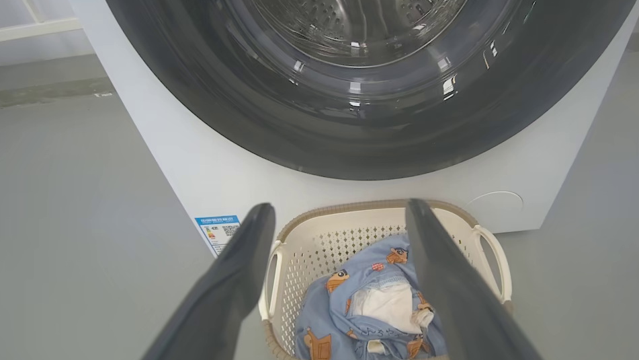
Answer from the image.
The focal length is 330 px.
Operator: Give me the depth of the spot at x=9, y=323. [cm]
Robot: 58.2 cm
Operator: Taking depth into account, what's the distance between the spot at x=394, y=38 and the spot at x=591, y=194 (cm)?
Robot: 53.5 cm
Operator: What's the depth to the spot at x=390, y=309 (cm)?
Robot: 42.7 cm
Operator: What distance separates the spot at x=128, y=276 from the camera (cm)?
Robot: 61.8 cm
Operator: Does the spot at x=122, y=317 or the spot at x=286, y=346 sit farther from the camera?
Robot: The spot at x=122, y=317
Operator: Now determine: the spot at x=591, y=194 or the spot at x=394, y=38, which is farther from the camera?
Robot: The spot at x=591, y=194
